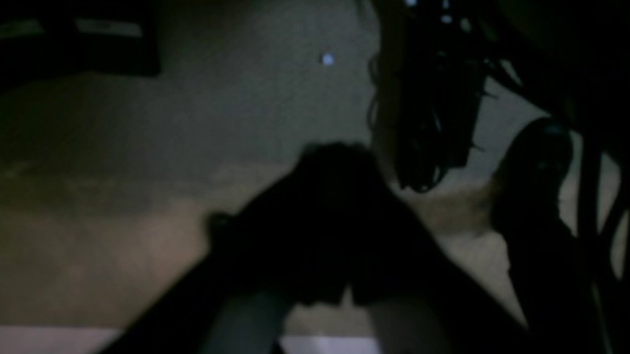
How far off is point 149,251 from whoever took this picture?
Somewhere near 33.0 in.
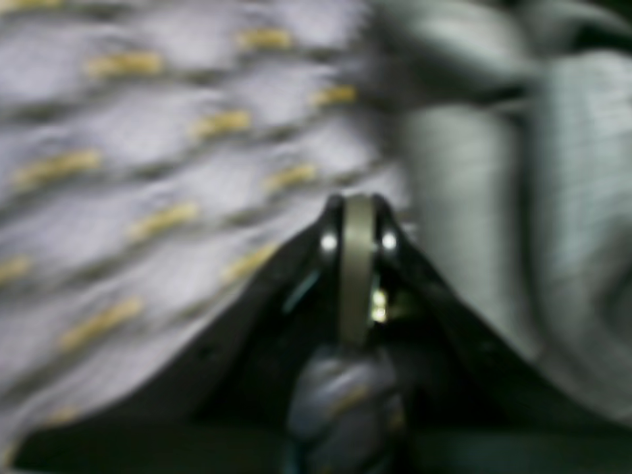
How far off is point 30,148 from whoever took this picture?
Somewhere near 3.7 in.
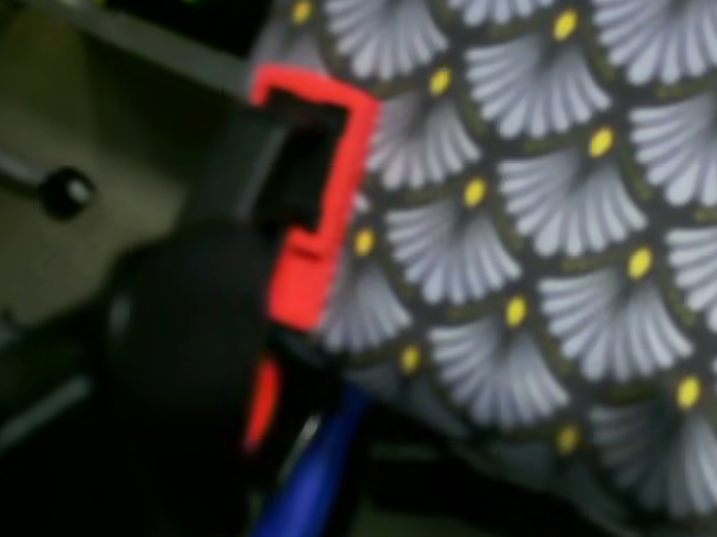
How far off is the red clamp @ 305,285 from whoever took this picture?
Somewhere near 7.5 in.
